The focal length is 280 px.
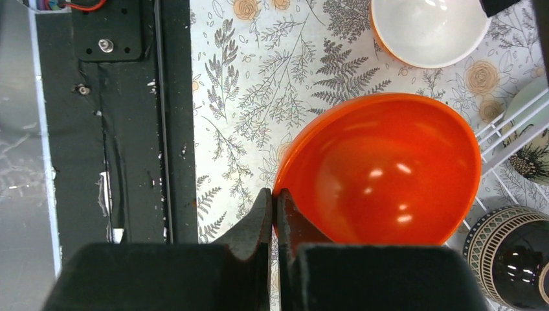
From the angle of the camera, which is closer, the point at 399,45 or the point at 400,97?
the point at 400,97

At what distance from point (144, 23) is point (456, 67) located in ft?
1.164

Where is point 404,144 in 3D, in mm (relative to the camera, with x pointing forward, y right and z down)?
(160, 73, -8)

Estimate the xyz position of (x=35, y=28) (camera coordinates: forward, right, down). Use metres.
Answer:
(0.297, -0.259, -0.140)

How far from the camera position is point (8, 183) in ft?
1.013

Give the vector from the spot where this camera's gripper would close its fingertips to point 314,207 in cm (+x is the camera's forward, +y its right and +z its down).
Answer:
(1.5, 2.3, 1.0)

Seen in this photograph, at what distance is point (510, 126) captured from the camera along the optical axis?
0.960 ft

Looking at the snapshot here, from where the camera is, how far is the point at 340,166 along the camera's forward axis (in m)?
0.167

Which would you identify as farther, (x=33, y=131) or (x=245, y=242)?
(x=33, y=131)

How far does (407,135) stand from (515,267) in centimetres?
22.9

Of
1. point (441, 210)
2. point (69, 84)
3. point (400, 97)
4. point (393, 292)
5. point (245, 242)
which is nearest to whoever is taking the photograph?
point (393, 292)

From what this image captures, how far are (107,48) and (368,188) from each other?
11.80 inches

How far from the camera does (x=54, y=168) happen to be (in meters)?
0.308

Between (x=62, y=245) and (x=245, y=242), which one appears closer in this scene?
(x=245, y=242)

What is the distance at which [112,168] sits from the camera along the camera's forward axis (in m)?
0.312

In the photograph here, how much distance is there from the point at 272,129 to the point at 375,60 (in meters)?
0.141

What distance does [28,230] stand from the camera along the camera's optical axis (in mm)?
314

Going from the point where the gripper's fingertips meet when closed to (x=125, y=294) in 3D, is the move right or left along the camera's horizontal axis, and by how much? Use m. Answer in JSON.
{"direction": "left", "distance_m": 0.016}

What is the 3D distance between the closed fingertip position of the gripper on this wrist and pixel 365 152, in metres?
0.059

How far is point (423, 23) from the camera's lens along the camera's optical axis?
31.6 centimetres

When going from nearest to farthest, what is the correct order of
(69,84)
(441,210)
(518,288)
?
(441,210), (518,288), (69,84)

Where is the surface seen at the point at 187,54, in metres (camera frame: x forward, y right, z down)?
(0.309, -0.100, -0.115)

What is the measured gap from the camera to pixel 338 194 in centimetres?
17.0

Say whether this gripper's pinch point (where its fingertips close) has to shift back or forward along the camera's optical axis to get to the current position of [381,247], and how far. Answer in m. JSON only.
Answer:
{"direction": "back", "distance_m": 0.115}

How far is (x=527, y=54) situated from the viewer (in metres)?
0.324

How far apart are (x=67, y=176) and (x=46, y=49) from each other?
0.139 metres

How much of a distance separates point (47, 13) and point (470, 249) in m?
0.521
